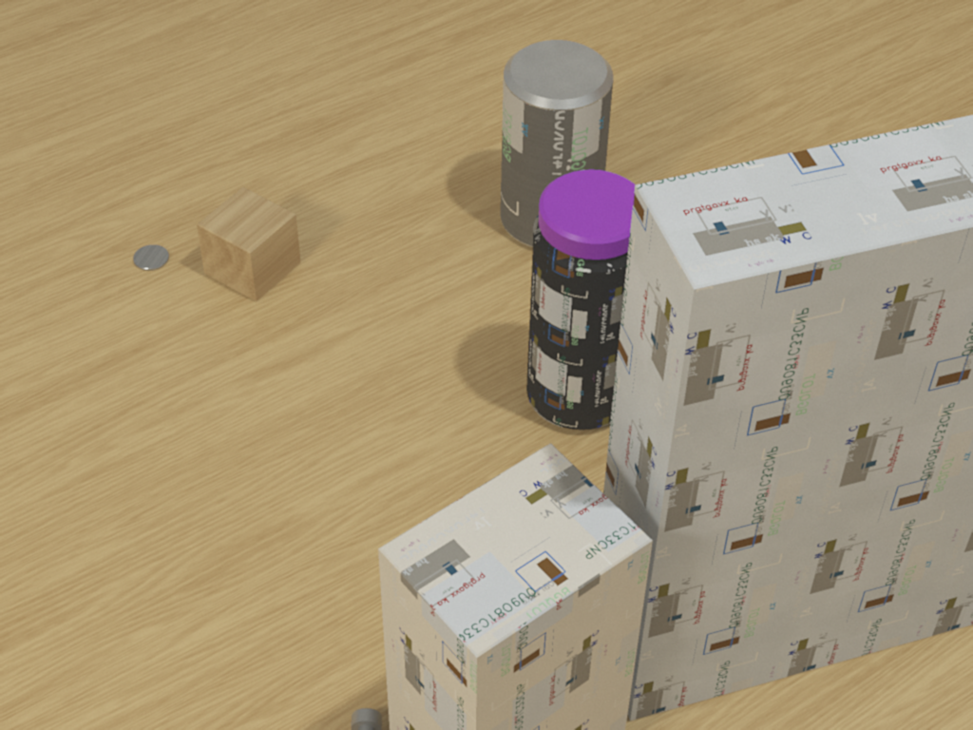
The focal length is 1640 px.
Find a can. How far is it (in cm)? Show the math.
Location: (550, 124)
Edge pixels: (501, 141), (608, 146)
Size in pixels = sqrt((608 - 501)**2 + (146 - 141)**2) = 107 px
True size ~ 6.5 cm
Depth = focal length * true size / size in pixels = 1640 * 6.5 / 107 = 99.6 cm
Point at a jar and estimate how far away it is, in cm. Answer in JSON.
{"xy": [578, 297], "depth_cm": 86.5}
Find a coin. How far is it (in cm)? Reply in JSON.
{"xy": [151, 258], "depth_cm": 104.1}
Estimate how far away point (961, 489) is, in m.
0.76
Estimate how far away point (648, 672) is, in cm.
79.2
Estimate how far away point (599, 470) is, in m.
0.93
